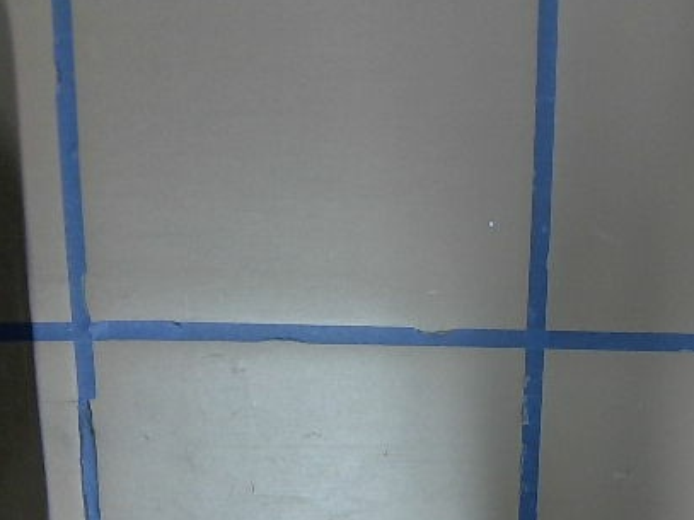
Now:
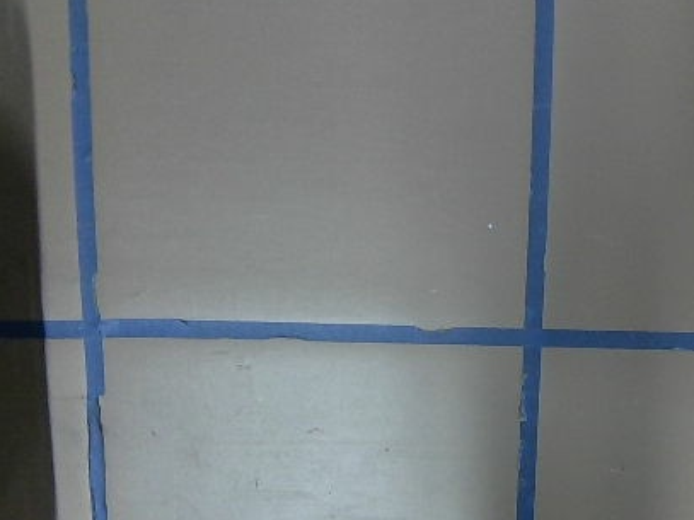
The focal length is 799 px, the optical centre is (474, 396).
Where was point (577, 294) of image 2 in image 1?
[581, 294]
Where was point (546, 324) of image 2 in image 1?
[550, 326]
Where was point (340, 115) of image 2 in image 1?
[335, 109]
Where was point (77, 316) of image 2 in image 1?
[66, 318]
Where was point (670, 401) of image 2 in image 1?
[677, 404]
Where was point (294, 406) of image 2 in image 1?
[290, 410]
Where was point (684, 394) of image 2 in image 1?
[691, 397]
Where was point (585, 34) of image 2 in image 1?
[590, 24]
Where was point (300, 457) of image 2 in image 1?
[297, 462]
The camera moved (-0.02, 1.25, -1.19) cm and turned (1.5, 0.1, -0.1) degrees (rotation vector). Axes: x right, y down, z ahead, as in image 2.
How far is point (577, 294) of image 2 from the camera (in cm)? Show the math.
In image 1: (581, 294)
Lens distortion: small
With the camera's turn undone = (581, 294) rotated by (-1.5, -0.1, 0.1) degrees = (579, 315)
Disparity in y = 315 - 294 = 21 px
Pixels from centre = 315 - 396 = -81 px
Depth = (focal length * move down - pixels from centre * move ahead) / disparity = (799 * 1.25 - (-81) * (-1.19)) / 21 = (998.75 - 96.39) / 21 = 902.36 / 21 = 43.0 cm
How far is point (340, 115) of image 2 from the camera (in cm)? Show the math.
In image 1: (335, 109)
Lens distortion: small
With the camera's turn undone = (335, 109) rotated by (-1.5, -0.1, 0.1) degrees = (335, 132)
Disparity in y = 132 - 115 = 17 px
Pixels from centre = 132 - 396 = -264 px
Depth = (focal length * move down - pixels from centre * move ahead) / disparity = (799 * 1.25 - (-264) * (-1.19)) / 17 = (998.75 - 314.16) / 17 = 684.59 / 17 = 40.3 cm
